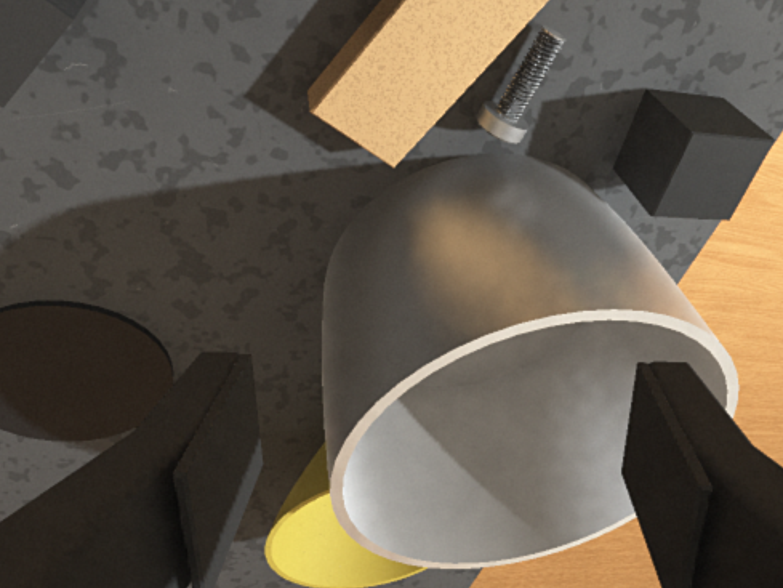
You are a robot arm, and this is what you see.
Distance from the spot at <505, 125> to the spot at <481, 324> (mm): 97
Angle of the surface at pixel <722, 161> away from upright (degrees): 90
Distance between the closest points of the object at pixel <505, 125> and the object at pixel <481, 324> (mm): 13
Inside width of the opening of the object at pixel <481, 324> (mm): 165
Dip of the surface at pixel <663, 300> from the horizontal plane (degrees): 90
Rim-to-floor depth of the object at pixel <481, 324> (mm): 107
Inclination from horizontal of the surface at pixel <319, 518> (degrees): 58
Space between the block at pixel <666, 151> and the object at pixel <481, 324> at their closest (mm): 10
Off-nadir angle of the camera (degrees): 43
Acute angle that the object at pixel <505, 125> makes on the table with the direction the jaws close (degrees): 63
